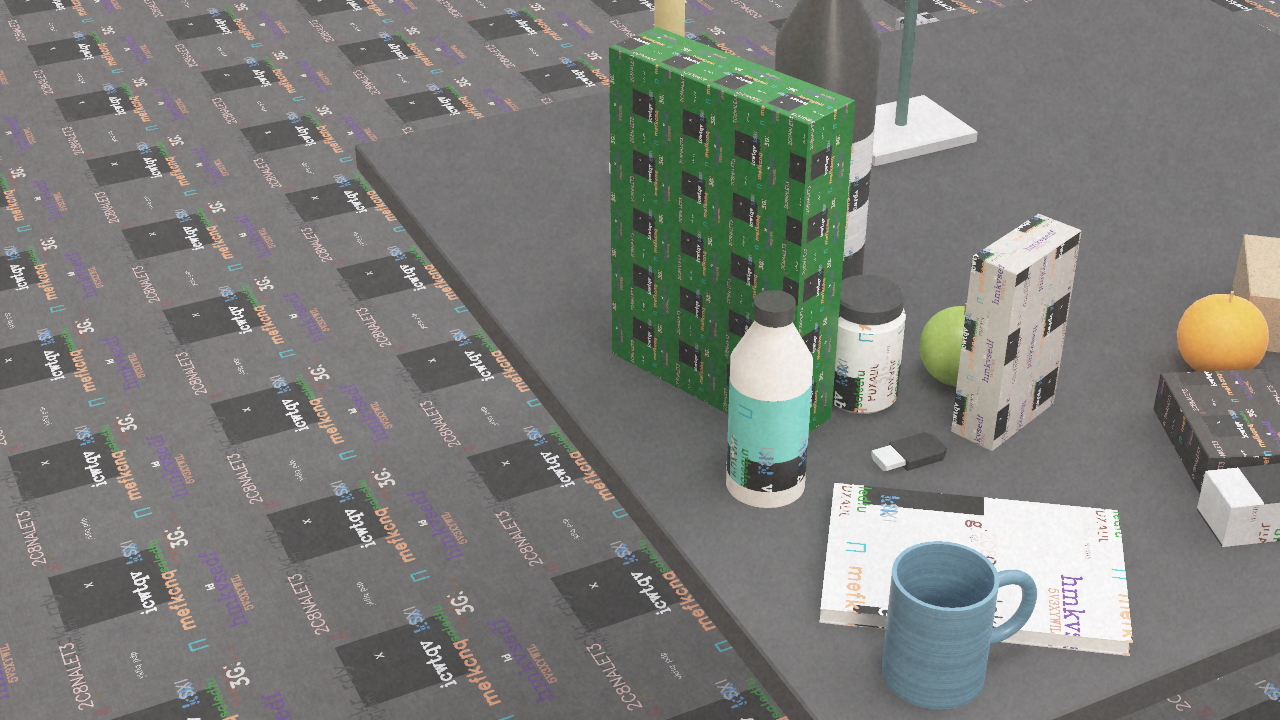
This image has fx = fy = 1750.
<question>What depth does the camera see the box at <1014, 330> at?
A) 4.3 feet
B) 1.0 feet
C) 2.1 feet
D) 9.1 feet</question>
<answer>A</answer>
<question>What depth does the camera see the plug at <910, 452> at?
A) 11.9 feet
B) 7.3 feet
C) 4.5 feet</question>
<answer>C</answer>
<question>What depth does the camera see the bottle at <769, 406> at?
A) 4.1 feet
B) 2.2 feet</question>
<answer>A</answer>
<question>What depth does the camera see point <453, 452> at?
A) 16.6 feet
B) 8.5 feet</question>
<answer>B</answer>
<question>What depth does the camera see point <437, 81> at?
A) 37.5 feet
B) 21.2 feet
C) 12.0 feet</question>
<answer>C</answer>
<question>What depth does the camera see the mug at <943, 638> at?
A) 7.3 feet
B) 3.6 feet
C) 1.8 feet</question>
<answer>B</answer>
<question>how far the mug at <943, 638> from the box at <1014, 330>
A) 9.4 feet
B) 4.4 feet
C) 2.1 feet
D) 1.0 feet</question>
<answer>D</answer>
